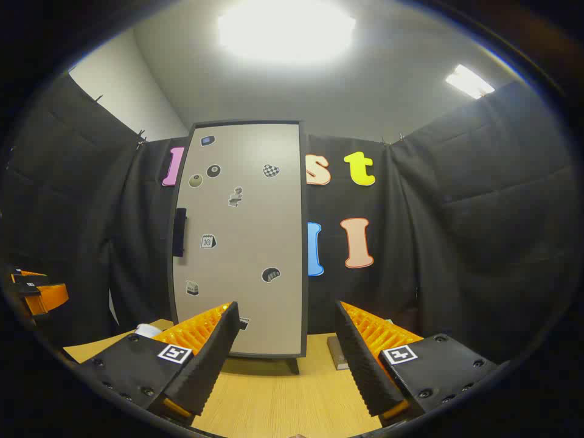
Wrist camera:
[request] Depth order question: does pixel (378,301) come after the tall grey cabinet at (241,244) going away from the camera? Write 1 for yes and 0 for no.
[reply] 1
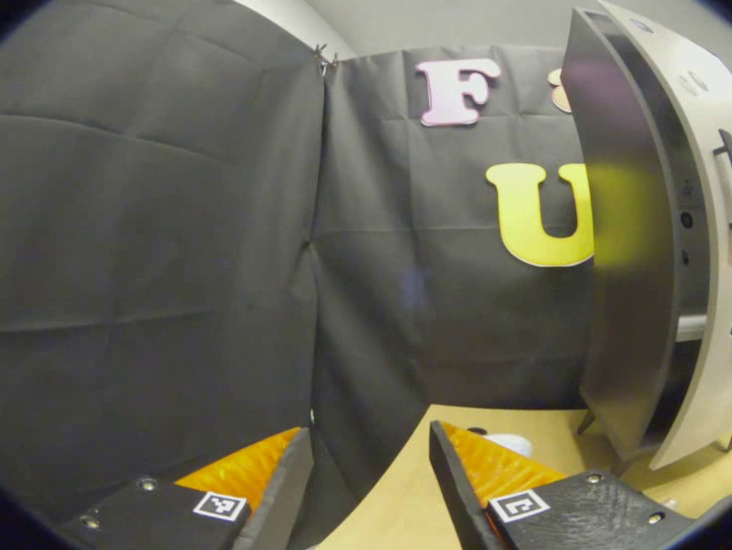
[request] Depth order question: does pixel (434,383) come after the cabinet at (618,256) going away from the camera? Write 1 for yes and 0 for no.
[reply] 1
